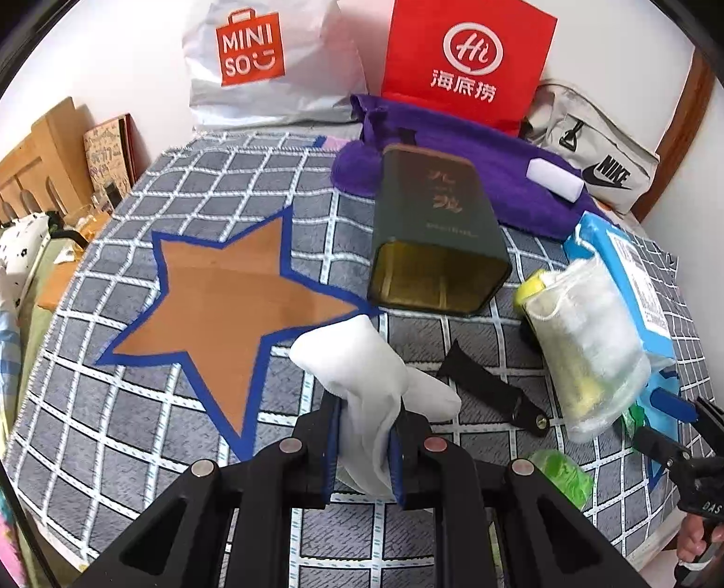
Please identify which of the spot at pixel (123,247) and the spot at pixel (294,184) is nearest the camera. the spot at pixel (123,247)
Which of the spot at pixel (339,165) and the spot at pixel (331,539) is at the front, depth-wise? the spot at pixel (331,539)
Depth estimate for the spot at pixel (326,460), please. about 2.8 in
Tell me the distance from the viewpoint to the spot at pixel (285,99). about 11.5 in
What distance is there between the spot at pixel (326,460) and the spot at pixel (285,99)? about 14.8 in
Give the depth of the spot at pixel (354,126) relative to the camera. about 14.1 in
